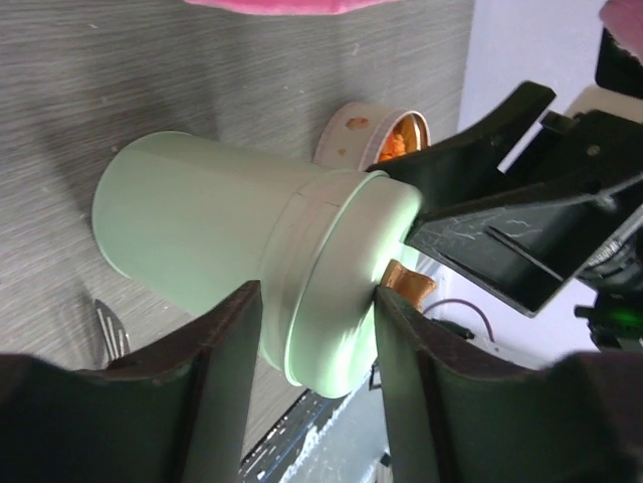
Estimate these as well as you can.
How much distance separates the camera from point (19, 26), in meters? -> 0.179 meters.
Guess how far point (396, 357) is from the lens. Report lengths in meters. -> 0.090 meters.
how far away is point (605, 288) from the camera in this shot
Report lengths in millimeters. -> 252 millimeters.
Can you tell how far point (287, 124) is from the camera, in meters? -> 0.341 meters.
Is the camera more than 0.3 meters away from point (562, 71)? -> Yes.
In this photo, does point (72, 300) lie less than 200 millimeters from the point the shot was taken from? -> No.
